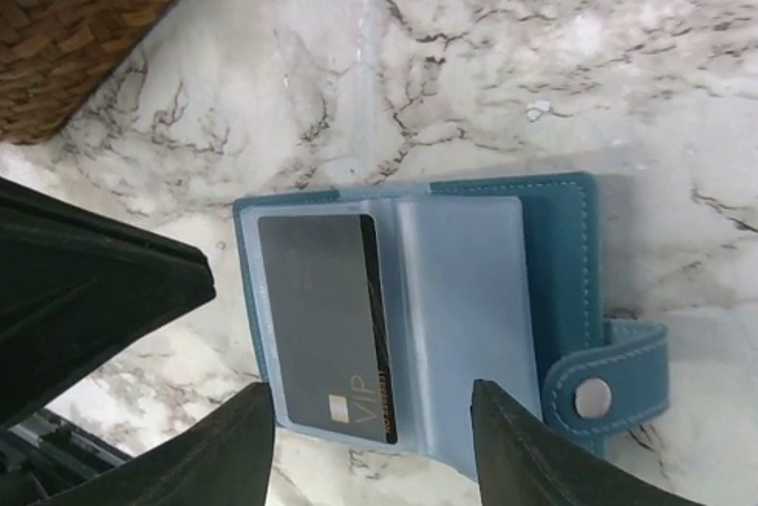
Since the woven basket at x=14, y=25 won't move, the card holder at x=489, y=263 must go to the left in the image to meet it.
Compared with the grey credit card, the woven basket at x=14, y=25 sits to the left in the photo.
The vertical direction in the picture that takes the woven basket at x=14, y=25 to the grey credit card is down.
